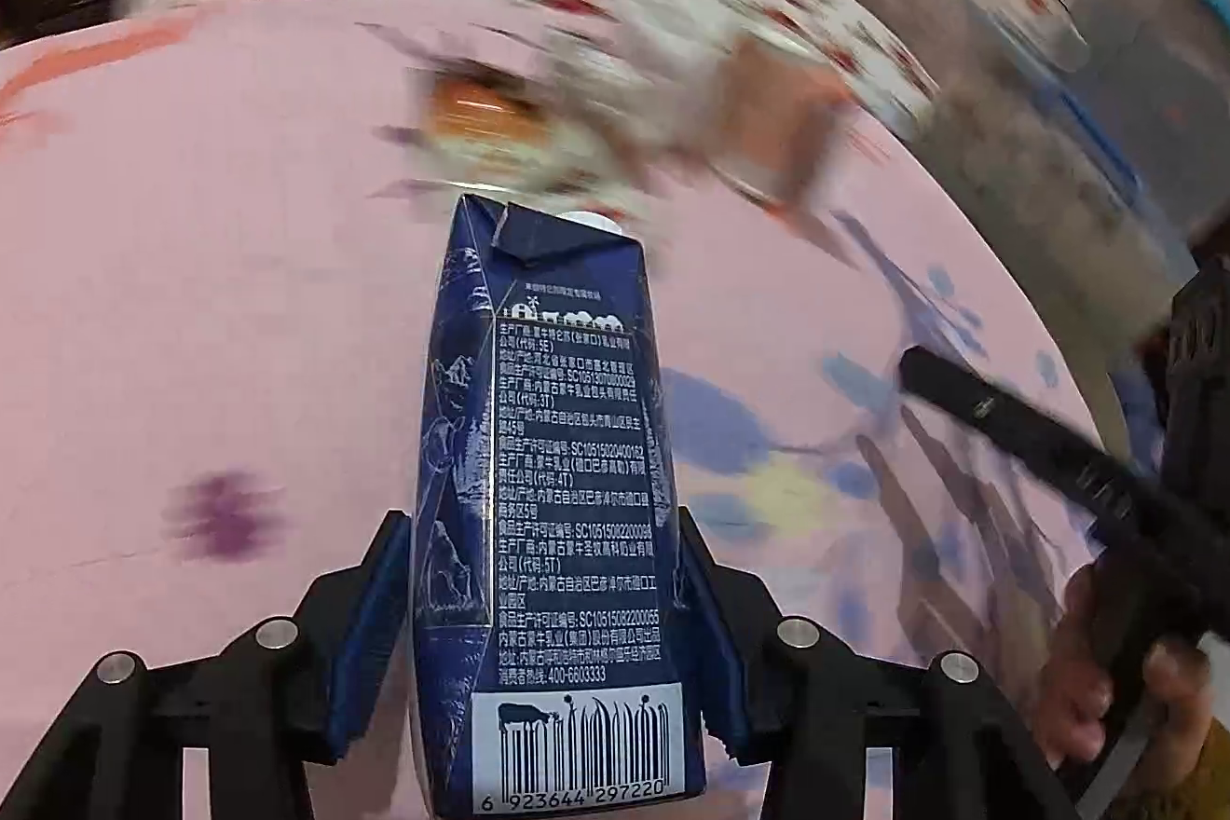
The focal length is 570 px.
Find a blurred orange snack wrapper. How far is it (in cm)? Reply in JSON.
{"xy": [481, 107], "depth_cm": 22.9}
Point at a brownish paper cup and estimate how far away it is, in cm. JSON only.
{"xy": [779, 135], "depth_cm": 26.3}
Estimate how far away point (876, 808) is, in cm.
13.2
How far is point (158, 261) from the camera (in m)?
0.17
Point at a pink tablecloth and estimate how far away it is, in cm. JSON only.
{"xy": [89, 321], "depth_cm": 14.8}
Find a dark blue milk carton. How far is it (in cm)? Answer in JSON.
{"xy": [555, 508], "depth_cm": 9.4}
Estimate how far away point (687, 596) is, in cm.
9.3
